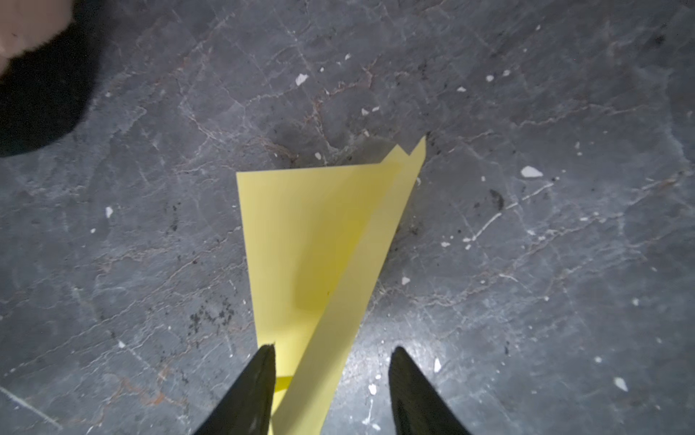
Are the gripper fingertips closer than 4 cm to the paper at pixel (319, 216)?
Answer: no
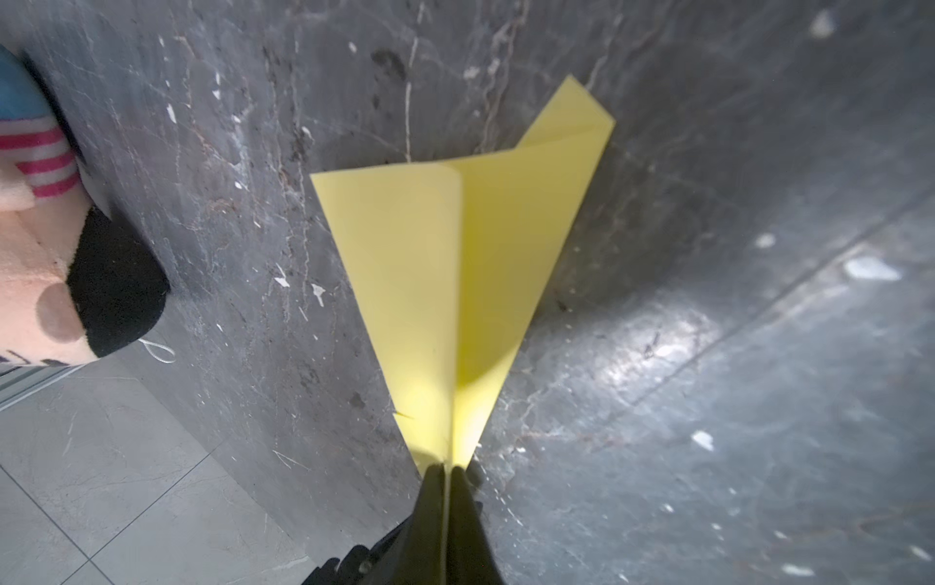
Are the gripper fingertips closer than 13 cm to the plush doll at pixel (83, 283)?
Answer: no
